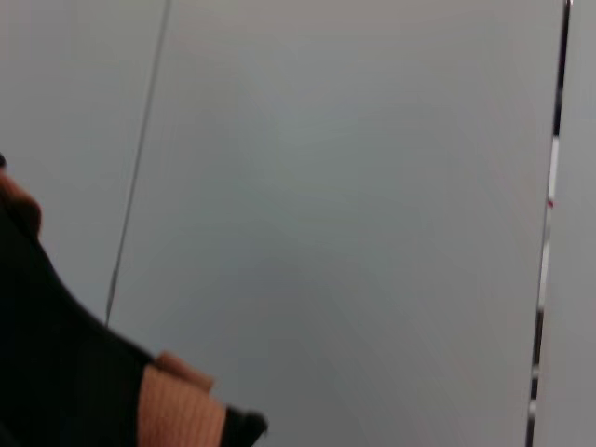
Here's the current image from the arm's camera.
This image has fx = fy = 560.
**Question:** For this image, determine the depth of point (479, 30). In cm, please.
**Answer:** 46.6 cm.

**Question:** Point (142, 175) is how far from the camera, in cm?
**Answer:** 54.2 cm.

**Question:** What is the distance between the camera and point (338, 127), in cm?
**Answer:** 49.4 cm.

